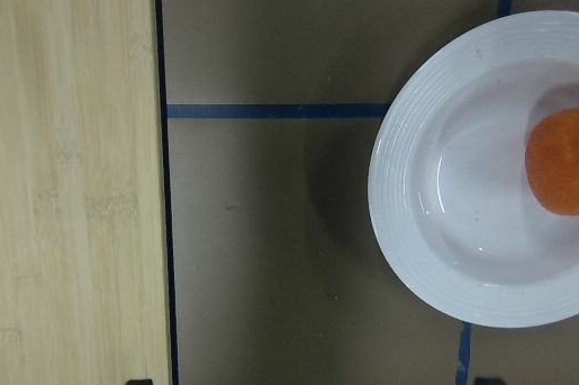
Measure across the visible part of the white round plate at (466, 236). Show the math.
Actual span ≈ 21.7 cm
Opposite edges: (496, 19), (496, 326)
Span in pixels = 326 − 19 = 307 px
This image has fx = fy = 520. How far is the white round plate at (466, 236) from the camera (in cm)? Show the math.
Distance = focal length × actual span ÷ span in pixels = 520 × 21.7 ÷ 307 = 36.8 cm
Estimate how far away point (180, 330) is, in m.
0.419
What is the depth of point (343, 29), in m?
0.361
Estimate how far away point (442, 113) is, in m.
0.355
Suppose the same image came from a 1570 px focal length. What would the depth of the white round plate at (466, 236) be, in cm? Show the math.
Distance = focal length × actual span ÷ span in pixels = 1570 × 21.7 ÷ 307 = 111.0 cm
